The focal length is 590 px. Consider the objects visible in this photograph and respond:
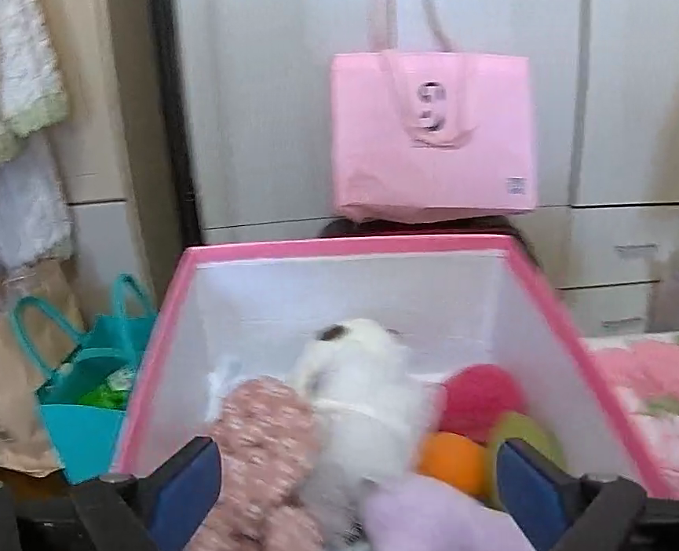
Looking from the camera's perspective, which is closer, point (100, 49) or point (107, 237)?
point (100, 49)

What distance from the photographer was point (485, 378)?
1.151 ft

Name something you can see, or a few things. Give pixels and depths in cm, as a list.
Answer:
- lilac plush [433, 534]: 22.7 cm
- pink tote bag [429, 141]: 88.5 cm
- red ball [480, 396]: 34.3 cm
- white plush dog [363, 400]: 27.4 cm
- orange ball [453, 463]: 29.1 cm
- pink box [347, 247]: 36.7 cm

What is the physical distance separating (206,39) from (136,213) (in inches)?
16.31

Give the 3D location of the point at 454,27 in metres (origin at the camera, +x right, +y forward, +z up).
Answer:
(0.190, 0.919, 0.422)

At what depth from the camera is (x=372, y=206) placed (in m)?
0.894

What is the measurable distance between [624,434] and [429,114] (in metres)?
0.738

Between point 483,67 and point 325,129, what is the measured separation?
0.947 ft

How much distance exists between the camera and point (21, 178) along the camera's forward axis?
99.9cm

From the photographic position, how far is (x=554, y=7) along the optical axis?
90.7 centimetres

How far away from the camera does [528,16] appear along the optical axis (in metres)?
0.913

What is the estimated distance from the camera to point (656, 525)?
0.081 metres

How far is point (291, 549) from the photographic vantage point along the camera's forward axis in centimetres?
22.7

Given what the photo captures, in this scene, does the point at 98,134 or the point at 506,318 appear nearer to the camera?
the point at 506,318

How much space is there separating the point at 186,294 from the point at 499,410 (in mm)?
199

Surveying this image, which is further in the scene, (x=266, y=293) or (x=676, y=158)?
(x=676, y=158)

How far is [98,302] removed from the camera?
122.9 cm

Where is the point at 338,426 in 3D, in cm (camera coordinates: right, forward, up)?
(-0.1, 26.5, -6.9)
